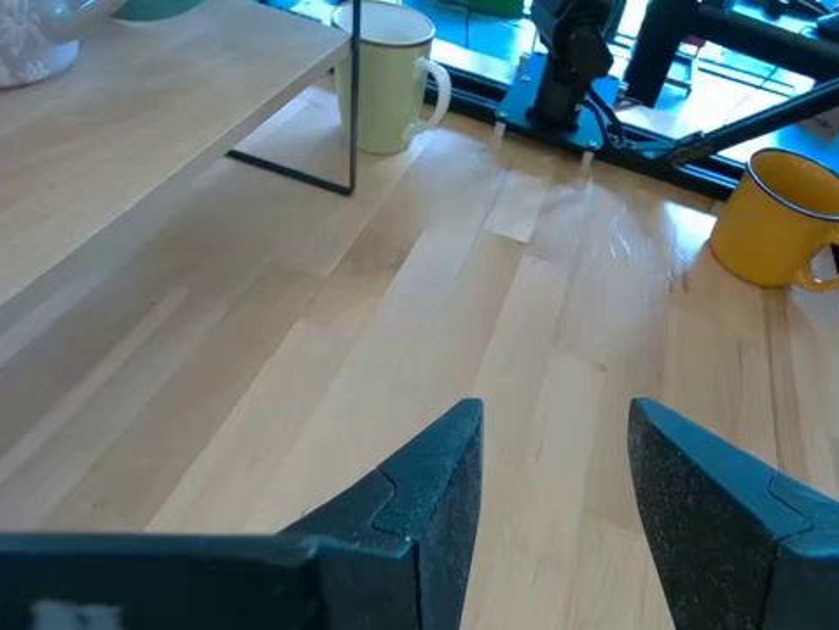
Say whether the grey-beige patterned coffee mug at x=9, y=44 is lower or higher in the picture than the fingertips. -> higher
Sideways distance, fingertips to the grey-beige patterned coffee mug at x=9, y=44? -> left 26.5 cm
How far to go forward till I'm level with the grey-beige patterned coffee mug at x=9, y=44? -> 22.4 cm
